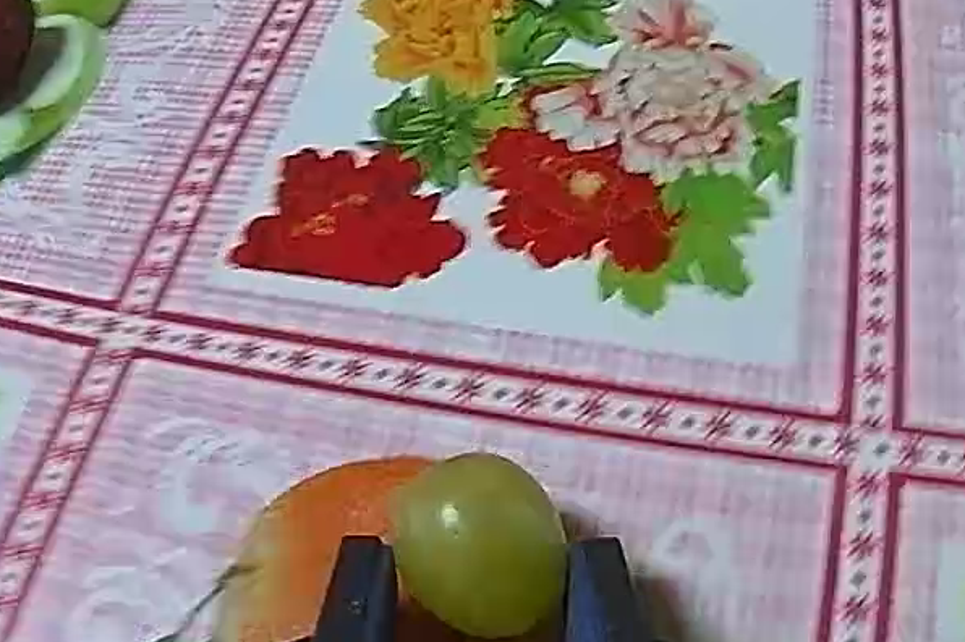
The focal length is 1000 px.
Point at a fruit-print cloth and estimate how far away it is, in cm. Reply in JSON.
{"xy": [656, 151], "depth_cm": 17.4}
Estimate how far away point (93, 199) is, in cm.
18.6
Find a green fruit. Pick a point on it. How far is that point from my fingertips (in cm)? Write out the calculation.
Where the fingertips would meet: at (480, 586), depth ≈ 12.9 cm
Green fruit: at (476, 529), depth ≈ 11.8 cm
Ahead = object depth - fingertip depth = 11.8 - 12.9 = -1.1 cm
Right of the fingertips ≈ -0.1 cm
Down from the fingertips ≈ -1.0 cm
Straight-line distance = √(ahead² + right² + down²) = √((-1.1)² + (-0.1)² + (-1.0)²) = 1.5 cm
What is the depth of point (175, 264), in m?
0.17
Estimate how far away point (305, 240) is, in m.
0.17
